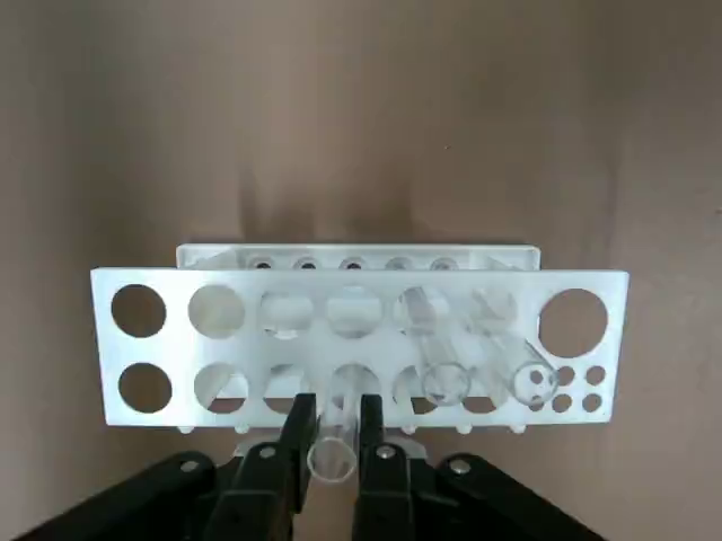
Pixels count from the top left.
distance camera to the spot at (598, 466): 30.4 centimeters.
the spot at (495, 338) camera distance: 18.2 centimeters.
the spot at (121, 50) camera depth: 24.7 centimeters.
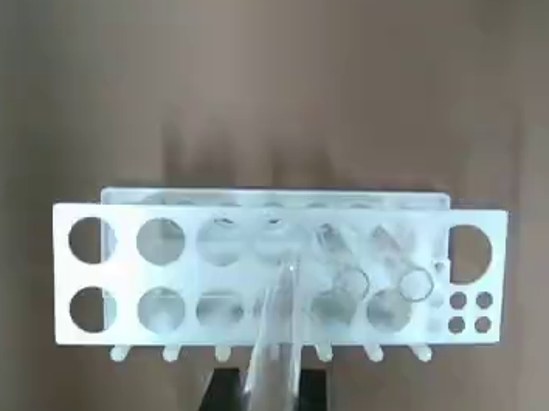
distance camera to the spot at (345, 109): 38.0 centimeters.
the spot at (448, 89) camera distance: 38.1 centimeters.
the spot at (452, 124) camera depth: 38.3 centimeters.
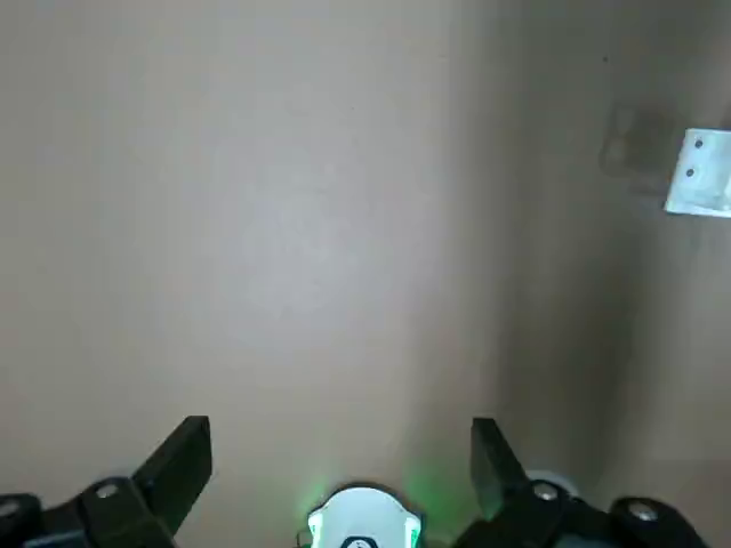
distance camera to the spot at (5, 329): 67.7 centimeters.
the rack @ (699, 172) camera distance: 53.5 centimeters.
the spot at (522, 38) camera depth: 50.8 centimeters.
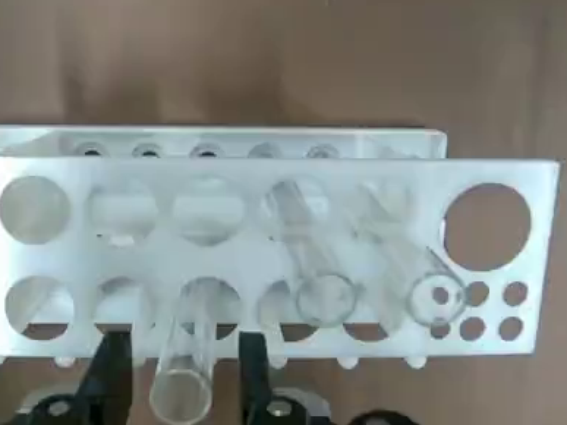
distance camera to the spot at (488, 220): 30.3 centimeters.
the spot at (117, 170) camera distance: 17.5 centimeters.
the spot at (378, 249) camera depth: 19.2 centimeters.
